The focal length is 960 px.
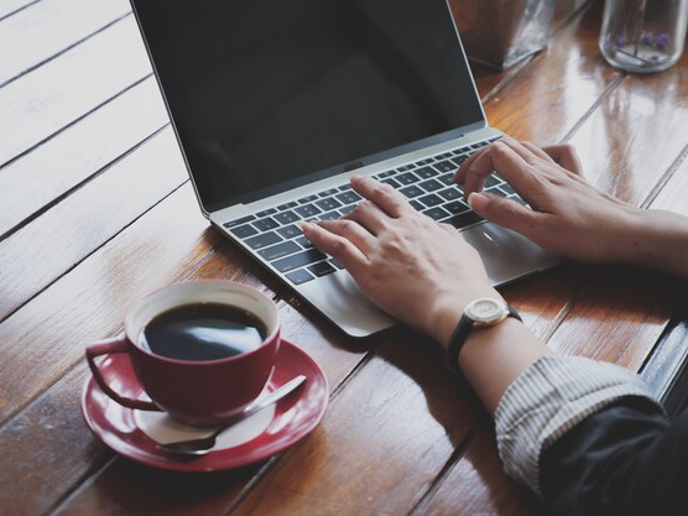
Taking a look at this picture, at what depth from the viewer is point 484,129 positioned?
3.88 feet

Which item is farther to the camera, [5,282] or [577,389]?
[5,282]

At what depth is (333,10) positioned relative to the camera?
1090 mm

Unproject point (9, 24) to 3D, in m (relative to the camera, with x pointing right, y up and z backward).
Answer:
(-0.49, 0.34, -1.39)

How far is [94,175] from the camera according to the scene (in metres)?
1.11

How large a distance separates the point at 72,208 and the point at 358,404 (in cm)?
44

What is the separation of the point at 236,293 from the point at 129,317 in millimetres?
88

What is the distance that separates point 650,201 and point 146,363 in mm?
654

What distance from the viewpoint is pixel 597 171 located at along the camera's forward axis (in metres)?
1.15

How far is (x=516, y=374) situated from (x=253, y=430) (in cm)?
21

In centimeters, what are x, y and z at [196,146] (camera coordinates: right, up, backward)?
(-15, 12, -99)

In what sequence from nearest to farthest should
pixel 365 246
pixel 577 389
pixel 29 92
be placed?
pixel 577 389, pixel 365 246, pixel 29 92

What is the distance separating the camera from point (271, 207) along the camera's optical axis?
1023 mm

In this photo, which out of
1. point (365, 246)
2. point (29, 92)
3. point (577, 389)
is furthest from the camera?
point (29, 92)

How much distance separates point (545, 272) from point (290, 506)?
1.30 ft

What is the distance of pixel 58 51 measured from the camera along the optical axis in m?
1.34

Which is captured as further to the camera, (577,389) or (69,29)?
(69,29)

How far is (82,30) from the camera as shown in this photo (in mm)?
1386

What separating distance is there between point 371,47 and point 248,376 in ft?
1.78

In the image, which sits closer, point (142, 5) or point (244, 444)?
point (244, 444)

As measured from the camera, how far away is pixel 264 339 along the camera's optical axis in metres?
0.73

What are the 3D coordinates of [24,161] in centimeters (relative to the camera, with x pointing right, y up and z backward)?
(-37, 11, -113)

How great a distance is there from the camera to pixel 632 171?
1149 millimetres
